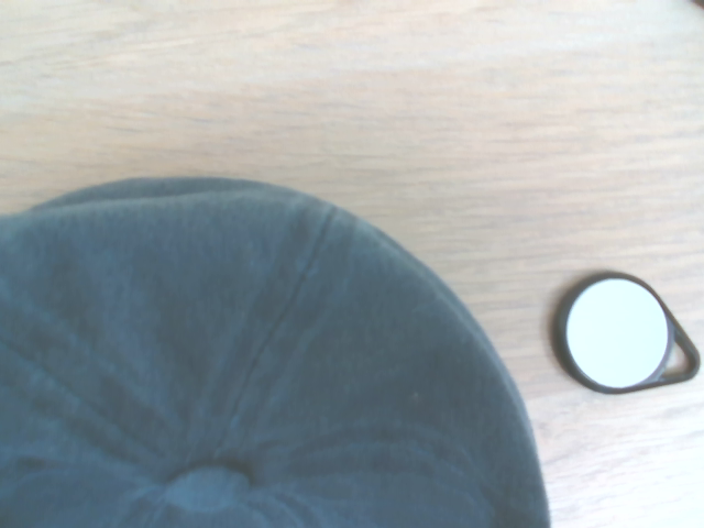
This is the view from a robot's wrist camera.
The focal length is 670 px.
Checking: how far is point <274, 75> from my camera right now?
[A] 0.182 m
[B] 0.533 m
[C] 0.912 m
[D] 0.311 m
A

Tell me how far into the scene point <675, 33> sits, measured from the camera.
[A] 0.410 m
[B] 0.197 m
B

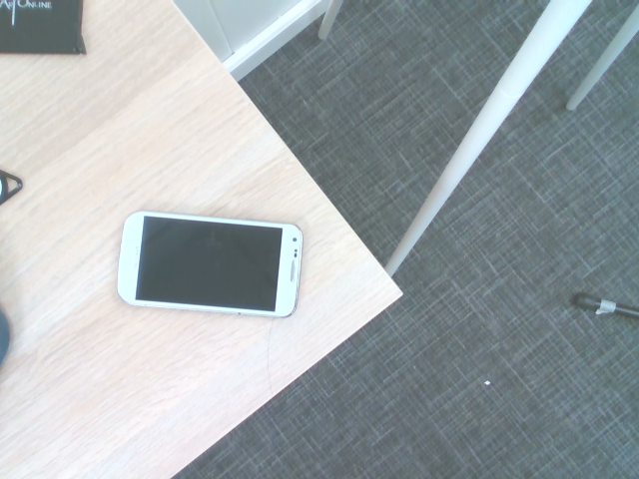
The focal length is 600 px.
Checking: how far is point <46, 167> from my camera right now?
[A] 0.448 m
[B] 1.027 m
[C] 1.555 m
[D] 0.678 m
A

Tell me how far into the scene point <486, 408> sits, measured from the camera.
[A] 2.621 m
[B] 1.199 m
B

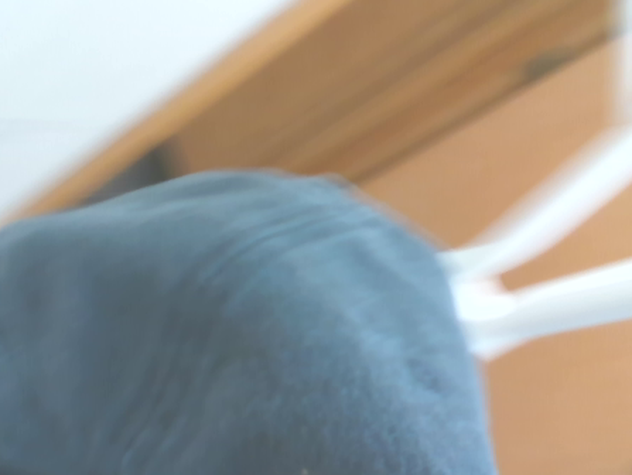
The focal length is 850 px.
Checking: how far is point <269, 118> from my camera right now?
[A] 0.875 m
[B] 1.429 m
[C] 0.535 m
B

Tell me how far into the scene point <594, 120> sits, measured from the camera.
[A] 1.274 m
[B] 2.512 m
A

